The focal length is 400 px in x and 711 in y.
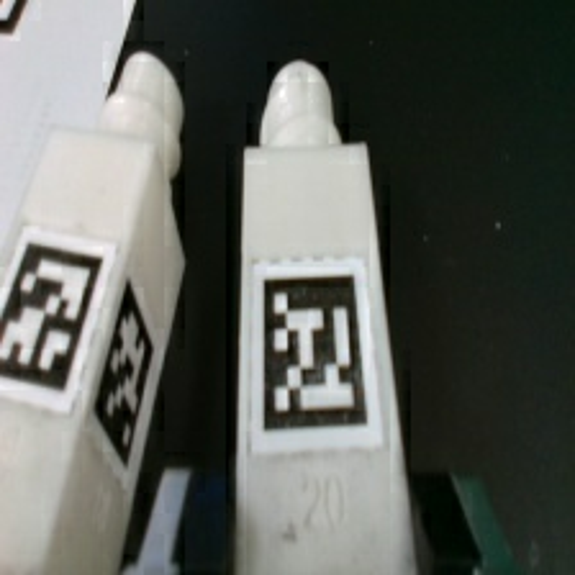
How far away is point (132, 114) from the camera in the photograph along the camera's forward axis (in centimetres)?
11.7

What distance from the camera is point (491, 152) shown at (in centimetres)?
14.1

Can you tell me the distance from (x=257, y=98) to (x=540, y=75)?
106 mm

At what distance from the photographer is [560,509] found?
0.101 meters

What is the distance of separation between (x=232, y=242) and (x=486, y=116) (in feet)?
0.309

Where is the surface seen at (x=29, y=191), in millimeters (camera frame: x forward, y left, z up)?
(101, 65, 13)

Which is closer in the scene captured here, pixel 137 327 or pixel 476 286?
pixel 137 327

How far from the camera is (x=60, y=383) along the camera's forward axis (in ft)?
0.273

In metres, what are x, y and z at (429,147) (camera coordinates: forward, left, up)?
(0.142, -0.048, 0.027)

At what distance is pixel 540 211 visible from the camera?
0.132 metres

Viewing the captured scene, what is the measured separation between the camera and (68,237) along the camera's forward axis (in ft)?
0.314

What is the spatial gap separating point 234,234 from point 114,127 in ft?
0.129

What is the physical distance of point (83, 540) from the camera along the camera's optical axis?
82mm

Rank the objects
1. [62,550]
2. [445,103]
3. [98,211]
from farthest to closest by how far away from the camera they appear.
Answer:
[445,103], [98,211], [62,550]

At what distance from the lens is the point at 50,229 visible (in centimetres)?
9.6

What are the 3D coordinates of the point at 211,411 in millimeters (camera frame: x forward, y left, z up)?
(112, 22, -20)

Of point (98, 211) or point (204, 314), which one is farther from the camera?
point (204, 314)

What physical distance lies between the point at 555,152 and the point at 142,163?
0.134 meters

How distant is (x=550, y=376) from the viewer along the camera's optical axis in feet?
0.371

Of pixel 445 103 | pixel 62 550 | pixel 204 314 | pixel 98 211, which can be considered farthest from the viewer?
pixel 445 103

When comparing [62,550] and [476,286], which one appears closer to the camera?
[62,550]

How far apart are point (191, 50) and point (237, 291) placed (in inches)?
2.77

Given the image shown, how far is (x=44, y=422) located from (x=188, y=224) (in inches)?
2.43
